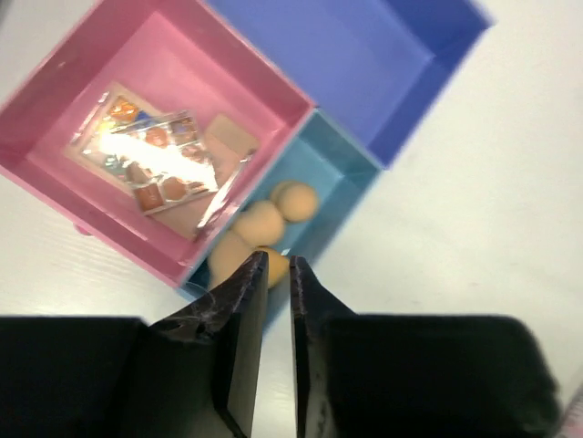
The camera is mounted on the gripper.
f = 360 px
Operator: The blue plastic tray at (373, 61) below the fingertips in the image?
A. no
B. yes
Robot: A
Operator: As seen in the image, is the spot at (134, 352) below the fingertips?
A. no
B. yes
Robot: B
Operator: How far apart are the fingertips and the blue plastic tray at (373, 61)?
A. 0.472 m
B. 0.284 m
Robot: B
